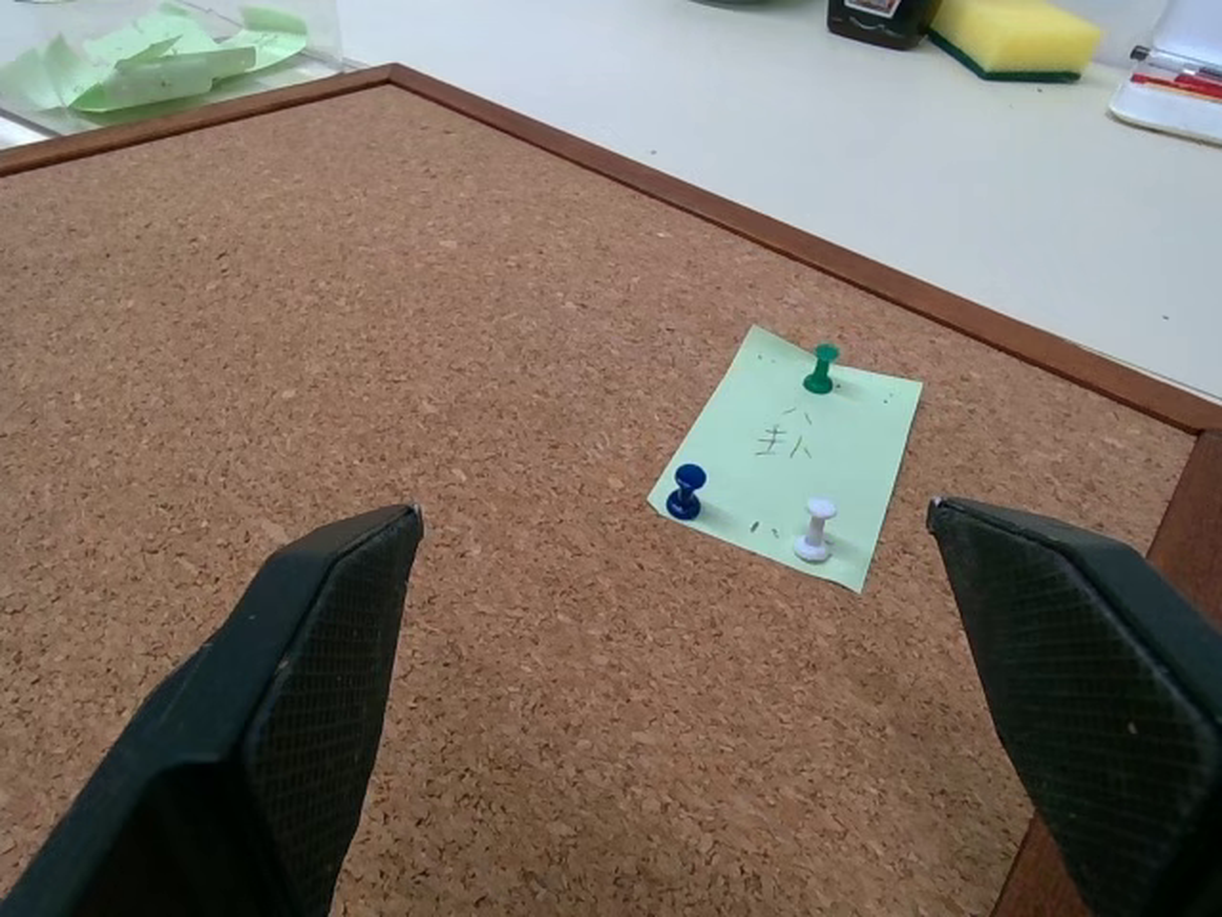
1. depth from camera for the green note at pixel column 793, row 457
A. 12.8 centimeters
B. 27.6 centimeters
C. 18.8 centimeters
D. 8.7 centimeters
C
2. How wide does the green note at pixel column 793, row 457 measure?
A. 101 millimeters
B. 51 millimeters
B
